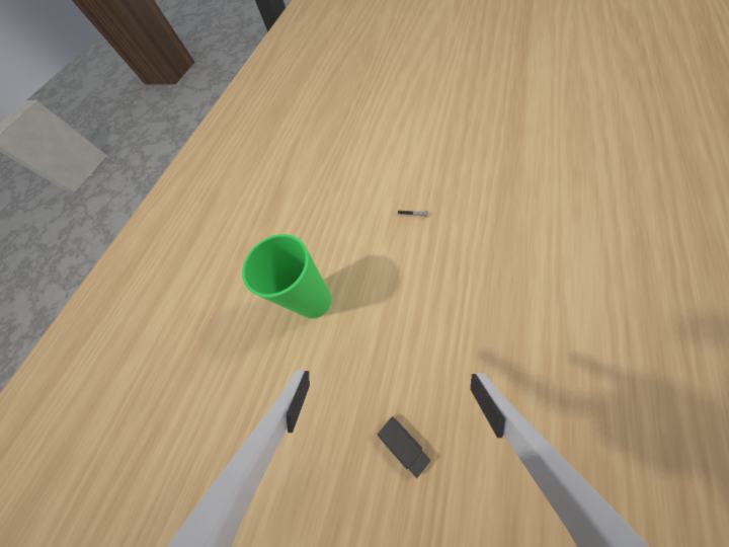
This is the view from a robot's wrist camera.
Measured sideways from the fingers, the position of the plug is 23 mm right.
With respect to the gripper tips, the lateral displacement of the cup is 116 mm left.
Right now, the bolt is 282 mm from the gripper tips.
